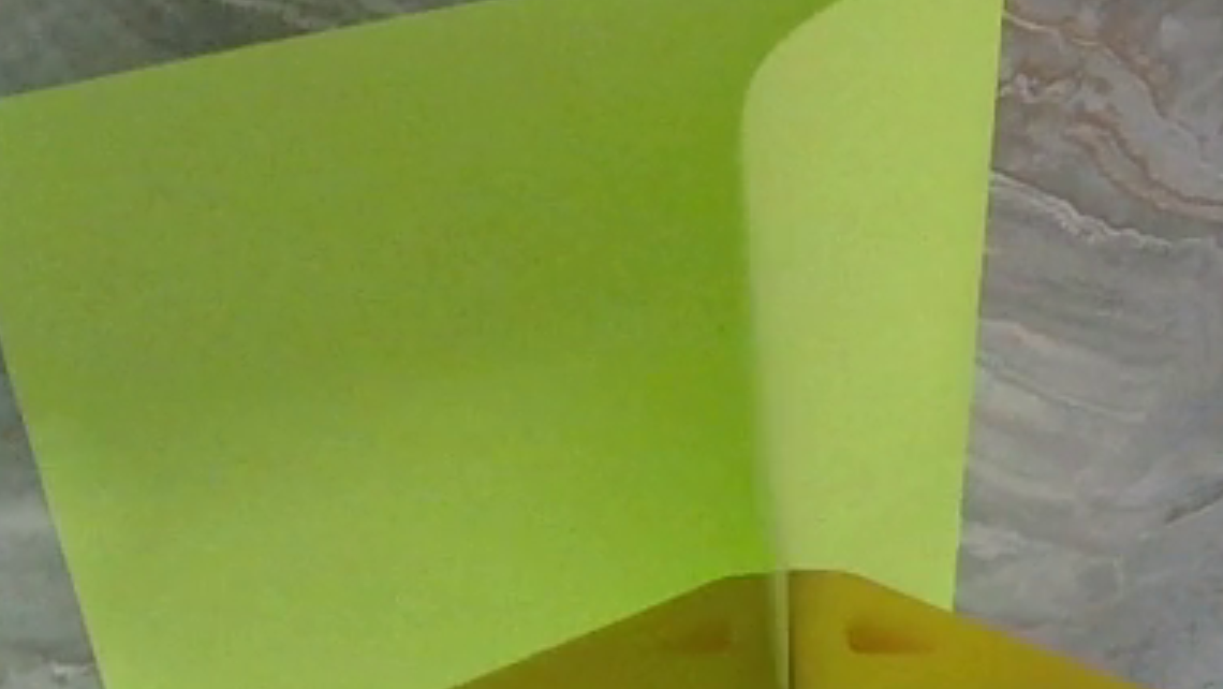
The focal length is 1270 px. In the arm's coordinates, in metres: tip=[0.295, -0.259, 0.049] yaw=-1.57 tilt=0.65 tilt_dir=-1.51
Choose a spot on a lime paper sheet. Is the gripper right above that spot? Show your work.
Lime paper sheet: at (452, 336)
Spot straight below the gripper: (596, 463)
Gap right in the image: about -0.012 m
Gap up in the image: about 0.017 m
Image right, in the arm's axes = (cos(yaw), sin(yaw)) = (cos(-1.57), sin(-1.57)) = (0.001, -1.000)
Image up, in the arm's axes = (-sin(yaw), cos(yaw)) = (1.000, 0.001)
Move = gap right * image right + gap up * image up = -0.012 * (0.001, -1.000) + 0.017 * (1.000, 0.001) = (0.017, 0.012) m
Target = tip + move = (0.295, -0.259) + (0.017, 0.012) = (0.312, -0.247) m
Distance to move = sqrt(0.017^2 + 0.012^2) = 0.021 m
Lined up (within 0.02 m)? 0.021 >= 0.02, so no
